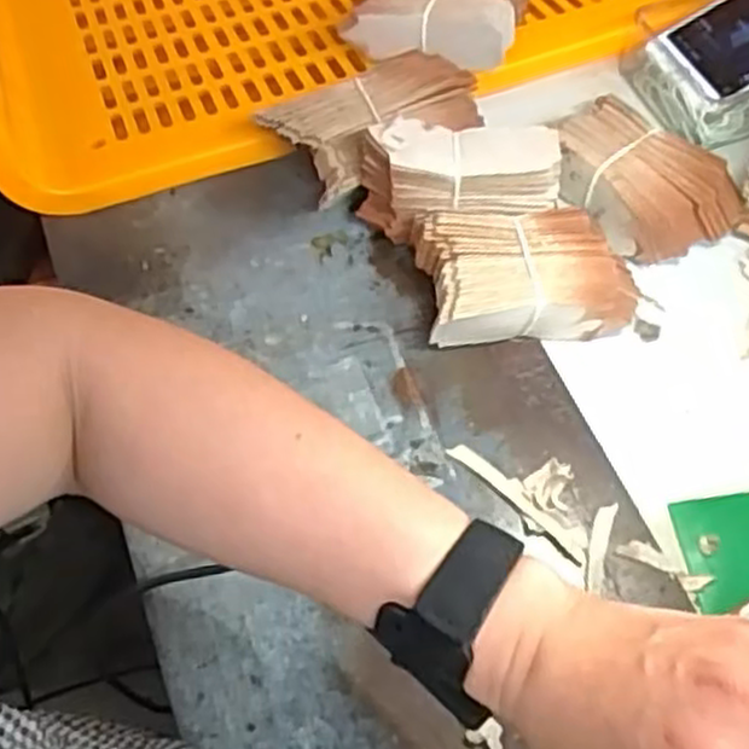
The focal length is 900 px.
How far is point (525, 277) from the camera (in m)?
0.504
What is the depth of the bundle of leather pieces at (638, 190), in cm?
56.7
